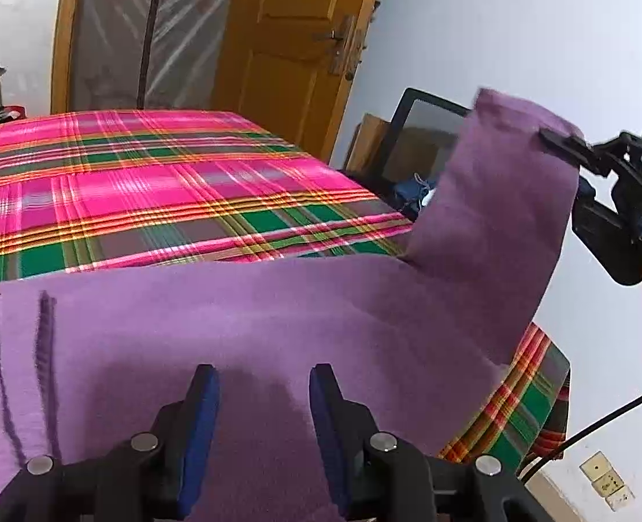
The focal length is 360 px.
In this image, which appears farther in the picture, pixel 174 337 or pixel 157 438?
pixel 174 337

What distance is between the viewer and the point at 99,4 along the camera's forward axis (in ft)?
3.302

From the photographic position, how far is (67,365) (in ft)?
0.433

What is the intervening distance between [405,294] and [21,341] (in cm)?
25.1

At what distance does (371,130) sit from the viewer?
115.2 centimetres

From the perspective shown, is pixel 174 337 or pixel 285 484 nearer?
pixel 285 484

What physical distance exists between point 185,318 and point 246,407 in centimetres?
6.3

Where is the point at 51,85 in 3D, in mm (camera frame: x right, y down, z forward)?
(-961, -681, 902)

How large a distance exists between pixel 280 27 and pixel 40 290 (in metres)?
1.278

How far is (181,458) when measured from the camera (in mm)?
67

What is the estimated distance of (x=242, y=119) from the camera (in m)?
0.649

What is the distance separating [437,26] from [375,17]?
26.5 centimetres

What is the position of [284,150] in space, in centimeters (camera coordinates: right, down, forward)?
(-5.3, -17.0, 52.2)

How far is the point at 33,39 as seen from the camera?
0.748m

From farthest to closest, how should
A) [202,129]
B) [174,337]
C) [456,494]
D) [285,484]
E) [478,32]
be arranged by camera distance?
[478,32], [202,129], [174,337], [285,484], [456,494]

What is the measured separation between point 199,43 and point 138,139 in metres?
1.458

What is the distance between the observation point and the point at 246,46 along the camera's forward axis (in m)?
1.306

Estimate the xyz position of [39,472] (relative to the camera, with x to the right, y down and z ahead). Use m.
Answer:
(-0.062, 0.048, 0.049)

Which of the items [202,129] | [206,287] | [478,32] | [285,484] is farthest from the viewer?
[478,32]

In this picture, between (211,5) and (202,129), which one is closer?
(202,129)

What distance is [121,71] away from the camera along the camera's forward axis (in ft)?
4.212

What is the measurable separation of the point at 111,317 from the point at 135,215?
13.5cm

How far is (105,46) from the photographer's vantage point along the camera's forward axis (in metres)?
1.150
